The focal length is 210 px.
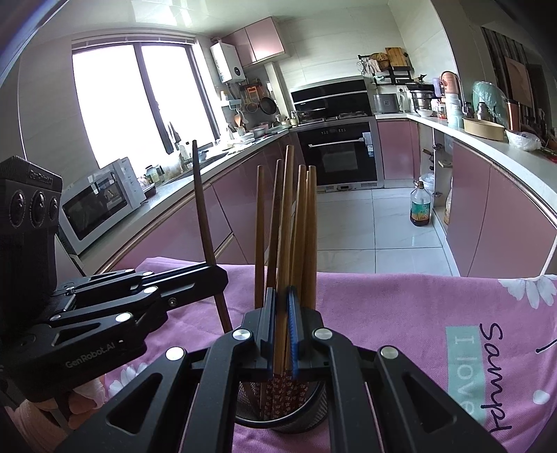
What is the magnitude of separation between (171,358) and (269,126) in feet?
8.42

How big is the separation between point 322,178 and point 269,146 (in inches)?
32.29

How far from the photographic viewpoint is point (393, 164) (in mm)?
1863

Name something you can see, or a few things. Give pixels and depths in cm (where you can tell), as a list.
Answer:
- cloth-covered table [418,331]: 18.8 cm
- microwave [101,202]: 62.7 cm
- lighter chopstick [286,223]

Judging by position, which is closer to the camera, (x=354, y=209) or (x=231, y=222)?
(x=231, y=222)

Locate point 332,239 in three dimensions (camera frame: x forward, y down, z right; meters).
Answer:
(1.611, -0.008, 0.407)

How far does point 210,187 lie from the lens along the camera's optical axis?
1012mm

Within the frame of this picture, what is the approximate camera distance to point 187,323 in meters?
0.30

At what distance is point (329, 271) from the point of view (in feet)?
4.42

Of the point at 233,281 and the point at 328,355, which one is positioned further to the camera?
the point at 233,281

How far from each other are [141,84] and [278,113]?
172.0 centimetres

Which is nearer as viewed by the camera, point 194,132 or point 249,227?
point 249,227

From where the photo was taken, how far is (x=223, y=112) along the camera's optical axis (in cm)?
189.5

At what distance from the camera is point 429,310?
0.659 ft

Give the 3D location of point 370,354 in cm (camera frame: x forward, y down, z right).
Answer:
(6.7, 4.3, 3.4)

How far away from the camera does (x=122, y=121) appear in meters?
1.04

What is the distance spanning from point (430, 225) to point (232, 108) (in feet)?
7.25

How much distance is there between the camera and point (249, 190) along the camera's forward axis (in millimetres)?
1369
